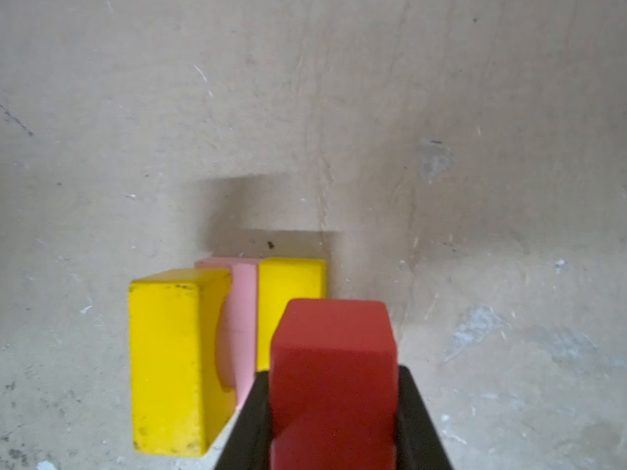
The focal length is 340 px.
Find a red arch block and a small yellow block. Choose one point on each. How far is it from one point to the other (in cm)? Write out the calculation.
Red arch block: pixel (332, 378), depth ≈ 7.7 cm
Small yellow block: pixel (183, 407), depth ≈ 11.9 cm
Gap in the image plane ≈ 6.0 cm
Depth gap = 11.9 − 7.7 = 4.2 cm
Straight-line distance = √(gap in the image plane² + depth gap²) = √(6.0² + 4.2²) = 7.3 cm
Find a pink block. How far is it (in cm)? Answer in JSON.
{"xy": [236, 343], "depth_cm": 14.6}
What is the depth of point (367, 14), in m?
0.156
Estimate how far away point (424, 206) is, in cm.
15.0
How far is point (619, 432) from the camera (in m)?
0.135
